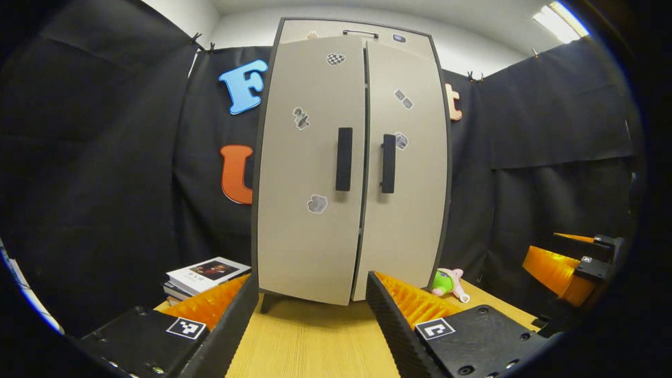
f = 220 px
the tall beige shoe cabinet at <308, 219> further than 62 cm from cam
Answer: No.
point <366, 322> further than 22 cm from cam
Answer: Yes.
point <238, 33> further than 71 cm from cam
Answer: Yes.
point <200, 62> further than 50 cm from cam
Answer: Yes.
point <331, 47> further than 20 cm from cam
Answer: Yes.
